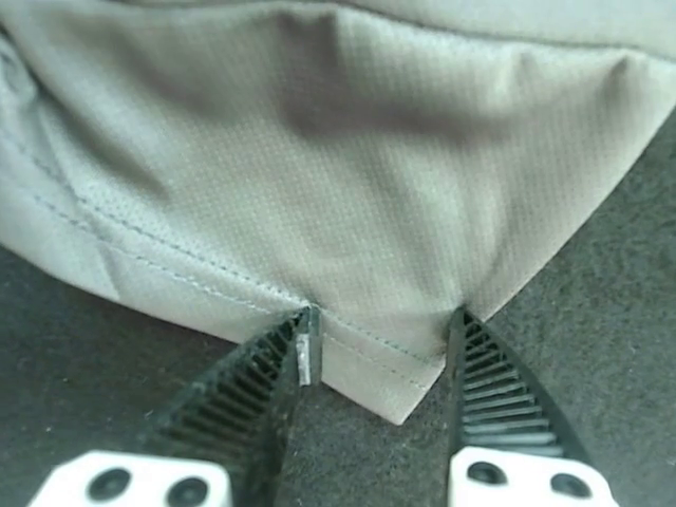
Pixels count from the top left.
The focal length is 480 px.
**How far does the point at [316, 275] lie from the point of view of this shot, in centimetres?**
13.8

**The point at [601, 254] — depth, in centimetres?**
11.6

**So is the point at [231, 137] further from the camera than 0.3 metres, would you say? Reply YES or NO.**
NO

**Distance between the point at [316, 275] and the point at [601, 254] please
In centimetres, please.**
7.3

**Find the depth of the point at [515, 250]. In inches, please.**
5.2

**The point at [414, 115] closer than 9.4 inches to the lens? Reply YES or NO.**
YES

